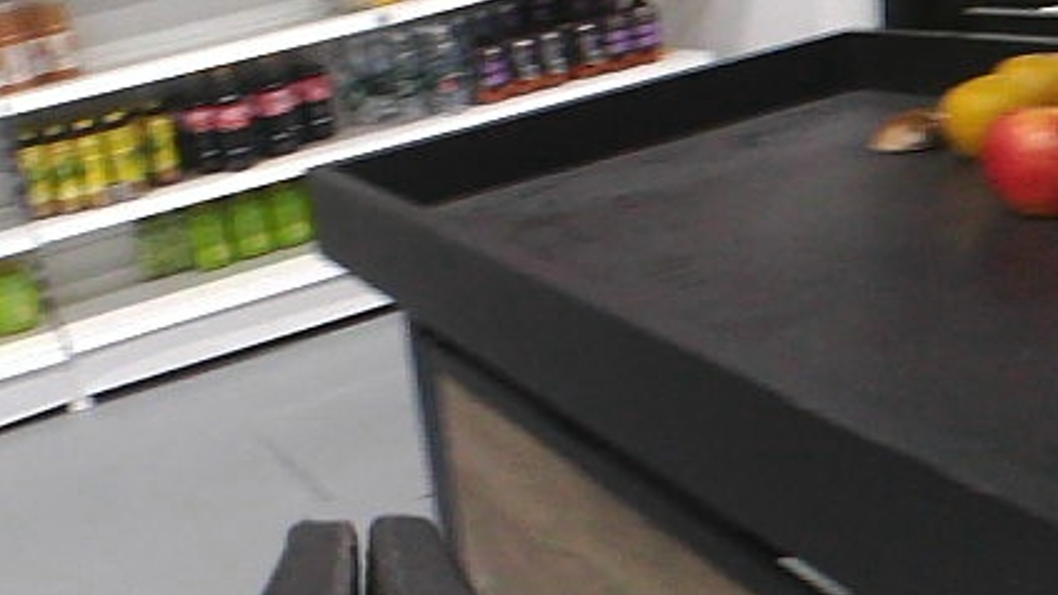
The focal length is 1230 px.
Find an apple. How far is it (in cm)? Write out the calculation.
Pixel: (1049, 158)
Endpoints: (1052, 106), (1052, 216)
Span in pixels = 216 − 106 = 110 px
Real span ≈ 8.6 cm
Distance from the camera = focal length × real span ÷ span in pixels = 1230 × 8.6 ÷ 110 = 96.2 cm
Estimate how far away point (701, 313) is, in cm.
92.4
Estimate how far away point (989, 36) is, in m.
1.331
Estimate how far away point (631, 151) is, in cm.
141.8
